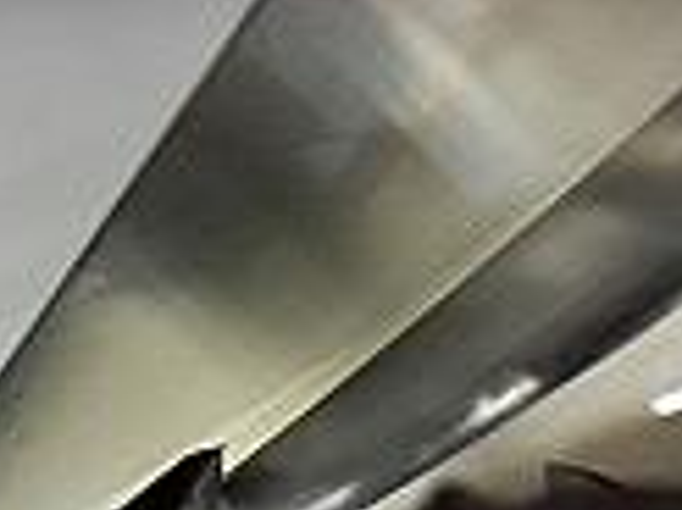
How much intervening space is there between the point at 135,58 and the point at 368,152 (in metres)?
0.048

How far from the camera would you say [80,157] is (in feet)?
0.268

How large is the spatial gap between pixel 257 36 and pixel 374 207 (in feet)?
0.153

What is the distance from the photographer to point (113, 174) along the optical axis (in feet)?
0.286

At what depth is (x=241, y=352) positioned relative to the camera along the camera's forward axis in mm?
139

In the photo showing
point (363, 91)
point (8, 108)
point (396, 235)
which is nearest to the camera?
point (8, 108)

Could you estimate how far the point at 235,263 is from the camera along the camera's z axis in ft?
0.382

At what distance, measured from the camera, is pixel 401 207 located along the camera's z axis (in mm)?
115

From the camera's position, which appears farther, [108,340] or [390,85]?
[108,340]

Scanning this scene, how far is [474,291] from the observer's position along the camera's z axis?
5.18 inches

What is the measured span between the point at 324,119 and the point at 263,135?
12 millimetres

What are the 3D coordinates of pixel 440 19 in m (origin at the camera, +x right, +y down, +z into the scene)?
(0.017, -0.041, 0.088)

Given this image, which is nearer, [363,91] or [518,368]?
[363,91]

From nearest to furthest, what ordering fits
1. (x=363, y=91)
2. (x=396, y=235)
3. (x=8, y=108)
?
(x=8, y=108), (x=363, y=91), (x=396, y=235)

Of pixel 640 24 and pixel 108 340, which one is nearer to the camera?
pixel 640 24

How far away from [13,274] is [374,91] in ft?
0.260

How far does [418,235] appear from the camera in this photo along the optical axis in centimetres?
12.1

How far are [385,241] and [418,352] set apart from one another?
40mm

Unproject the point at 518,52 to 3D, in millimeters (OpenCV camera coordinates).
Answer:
(33, -37, 95)

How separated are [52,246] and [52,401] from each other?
0.219ft

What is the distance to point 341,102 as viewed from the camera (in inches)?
3.70

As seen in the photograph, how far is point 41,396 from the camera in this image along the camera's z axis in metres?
0.134

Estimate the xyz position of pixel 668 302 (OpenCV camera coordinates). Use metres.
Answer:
(0.077, 0.011, 0.124)
